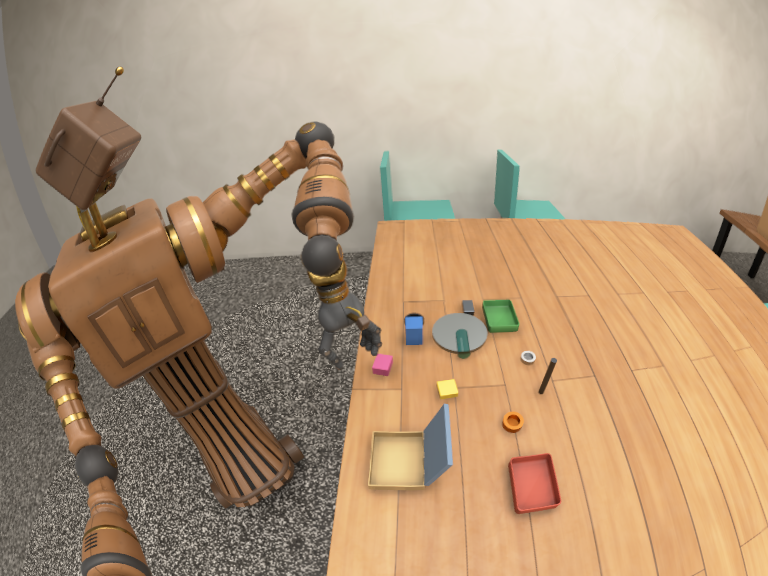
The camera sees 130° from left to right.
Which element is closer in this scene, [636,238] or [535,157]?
[636,238]

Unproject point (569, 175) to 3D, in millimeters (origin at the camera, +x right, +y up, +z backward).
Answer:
(1539, 933, -2418)

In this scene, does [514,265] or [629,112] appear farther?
[629,112]

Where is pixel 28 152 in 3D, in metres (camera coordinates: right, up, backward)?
(-4.398, 1.676, -2.267)

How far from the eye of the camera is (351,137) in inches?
93.94

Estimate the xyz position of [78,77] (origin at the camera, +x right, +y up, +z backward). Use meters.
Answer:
(-3.002, 2.068, -1.883)

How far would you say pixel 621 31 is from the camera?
5.316 feet

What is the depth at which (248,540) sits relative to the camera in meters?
1.107

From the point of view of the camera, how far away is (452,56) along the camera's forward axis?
1972 mm

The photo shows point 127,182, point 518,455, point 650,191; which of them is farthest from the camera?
point 127,182

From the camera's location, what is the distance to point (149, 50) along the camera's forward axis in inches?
73.46

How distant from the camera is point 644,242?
1396 mm

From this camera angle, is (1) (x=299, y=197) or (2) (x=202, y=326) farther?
(2) (x=202, y=326)

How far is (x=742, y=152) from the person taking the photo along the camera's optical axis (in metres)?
1.903

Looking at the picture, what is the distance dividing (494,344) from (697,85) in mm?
3235

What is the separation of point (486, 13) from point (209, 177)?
2582 mm

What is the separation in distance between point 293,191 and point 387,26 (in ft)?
4.947

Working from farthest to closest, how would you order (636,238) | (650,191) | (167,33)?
(650,191) → (167,33) → (636,238)

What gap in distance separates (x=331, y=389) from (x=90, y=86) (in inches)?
140.34

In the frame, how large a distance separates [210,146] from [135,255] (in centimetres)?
236.4

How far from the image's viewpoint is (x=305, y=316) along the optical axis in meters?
2.328

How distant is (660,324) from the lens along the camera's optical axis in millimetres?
937

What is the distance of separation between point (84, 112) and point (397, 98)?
217.2 cm
